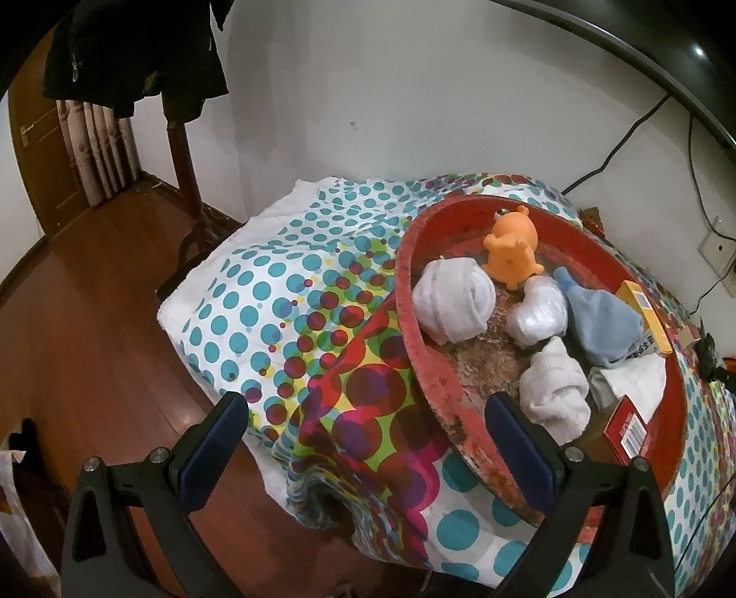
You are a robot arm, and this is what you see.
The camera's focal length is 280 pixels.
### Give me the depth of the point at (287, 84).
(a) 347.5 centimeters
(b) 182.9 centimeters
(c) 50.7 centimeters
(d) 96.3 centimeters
c

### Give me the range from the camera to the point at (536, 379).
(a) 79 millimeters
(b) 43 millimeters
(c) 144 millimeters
c

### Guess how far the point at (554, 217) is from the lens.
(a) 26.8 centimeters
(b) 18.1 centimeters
a

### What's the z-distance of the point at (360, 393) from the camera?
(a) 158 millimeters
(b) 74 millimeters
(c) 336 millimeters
a

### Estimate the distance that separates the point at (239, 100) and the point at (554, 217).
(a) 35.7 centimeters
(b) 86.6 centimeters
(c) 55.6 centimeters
b

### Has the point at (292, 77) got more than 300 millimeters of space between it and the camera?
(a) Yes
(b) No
a

